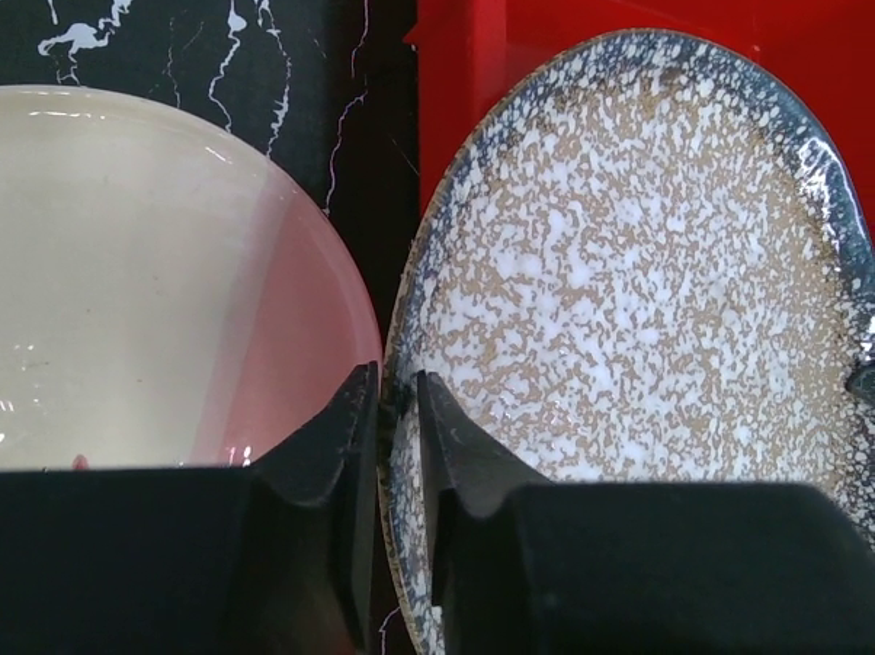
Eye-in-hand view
the red plastic bin seen at (494,16) depth from viewpoint	188 mm
the big speckled grey plate seen at (785,125) distance (gripper tips)	198 mm
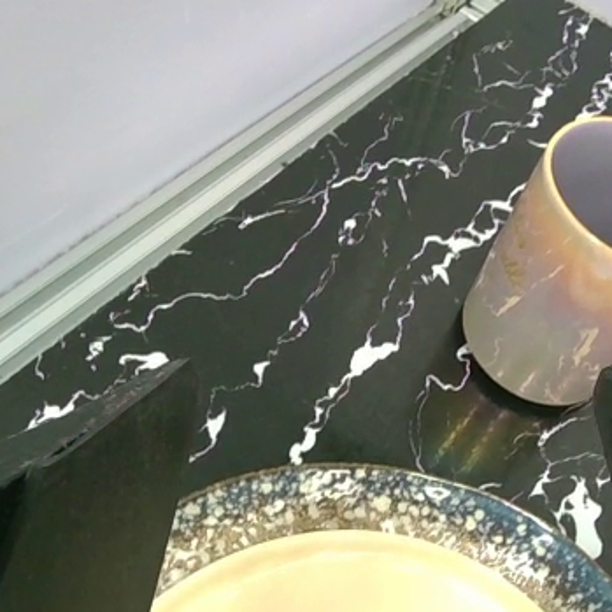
the speckled grey plate seen at (244,511) depth from viewpoint	260 mm
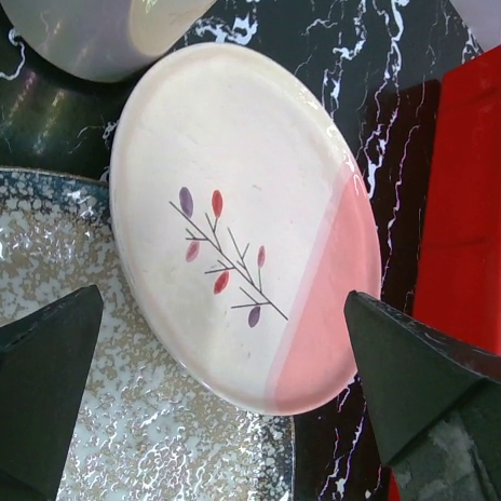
the mauve cup seen at (100,31) depth from viewpoint	168 mm
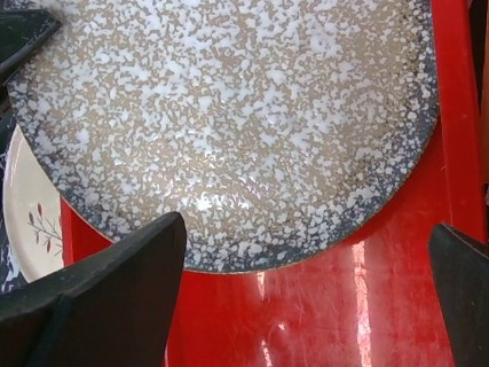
the speckled plate seen at (236,76) depth from viewpoint	269 mm
